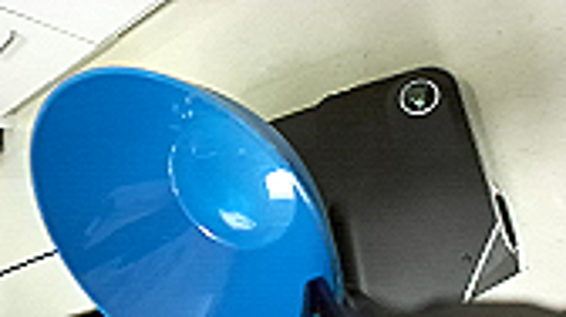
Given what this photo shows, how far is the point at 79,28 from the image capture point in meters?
1.00

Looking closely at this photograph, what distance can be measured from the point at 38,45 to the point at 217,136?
1.24m

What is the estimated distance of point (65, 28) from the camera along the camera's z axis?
3.258 feet

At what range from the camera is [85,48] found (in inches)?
43.48

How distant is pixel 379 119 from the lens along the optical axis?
47.7 centimetres

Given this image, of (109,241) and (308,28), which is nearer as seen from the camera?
(109,241)

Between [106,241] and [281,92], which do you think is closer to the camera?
[106,241]

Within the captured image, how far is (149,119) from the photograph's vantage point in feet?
0.56

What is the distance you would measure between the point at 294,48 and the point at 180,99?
31.71 inches

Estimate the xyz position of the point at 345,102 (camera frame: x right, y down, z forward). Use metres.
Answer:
(0.106, -0.093, 0.511)

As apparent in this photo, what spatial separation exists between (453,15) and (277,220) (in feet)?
2.47

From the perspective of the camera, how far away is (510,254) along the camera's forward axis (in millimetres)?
388

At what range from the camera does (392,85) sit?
475mm

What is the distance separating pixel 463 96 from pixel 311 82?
487 mm

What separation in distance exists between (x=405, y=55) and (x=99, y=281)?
30.55 inches

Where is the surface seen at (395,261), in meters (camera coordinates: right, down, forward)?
(0.160, 0.145, 0.429)

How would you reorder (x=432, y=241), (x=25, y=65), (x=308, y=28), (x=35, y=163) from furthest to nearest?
(x=25, y=65), (x=308, y=28), (x=432, y=241), (x=35, y=163)

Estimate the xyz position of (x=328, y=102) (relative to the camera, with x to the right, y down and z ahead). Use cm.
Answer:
(8.0, -9.6, 52.8)

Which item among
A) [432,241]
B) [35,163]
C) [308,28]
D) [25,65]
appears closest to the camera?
[35,163]

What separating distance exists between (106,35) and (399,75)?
1021mm

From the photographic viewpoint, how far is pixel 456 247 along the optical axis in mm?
394

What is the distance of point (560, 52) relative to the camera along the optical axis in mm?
597
